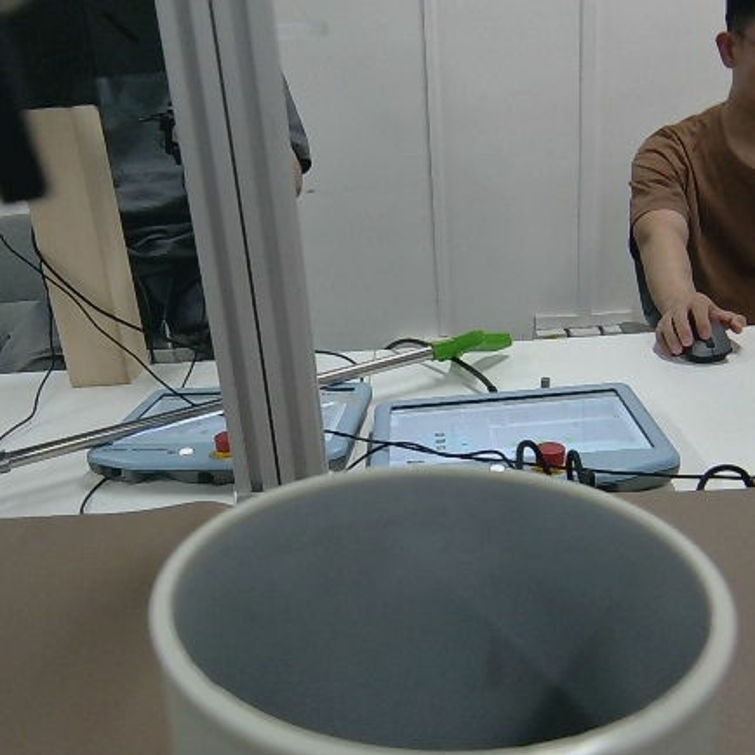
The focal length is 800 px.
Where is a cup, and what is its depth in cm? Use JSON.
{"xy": [453, 651], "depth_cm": 16.1}
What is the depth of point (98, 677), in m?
0.434
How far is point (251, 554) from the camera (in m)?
0.147
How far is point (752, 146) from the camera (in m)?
1.456
